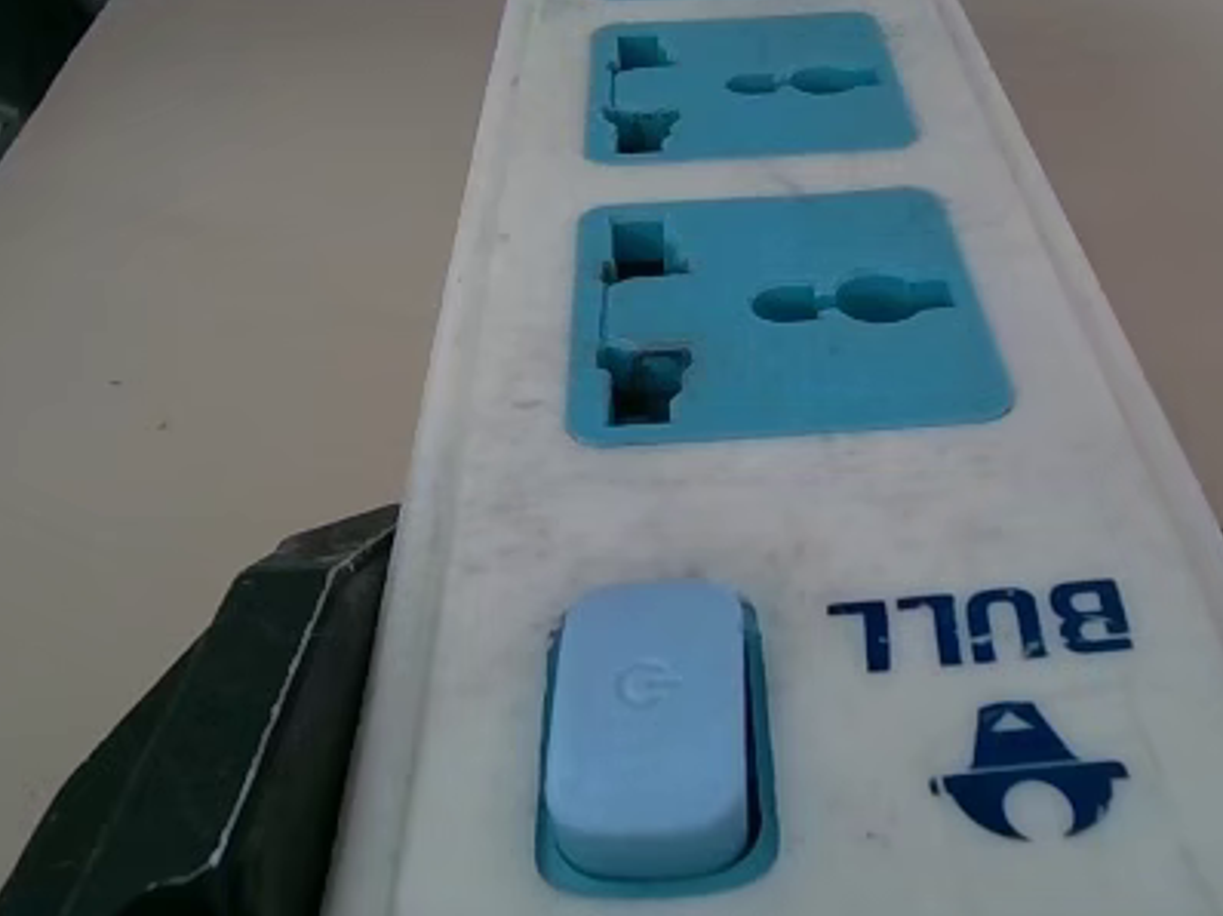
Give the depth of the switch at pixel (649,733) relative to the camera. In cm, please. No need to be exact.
Approximately 6 centimetres.
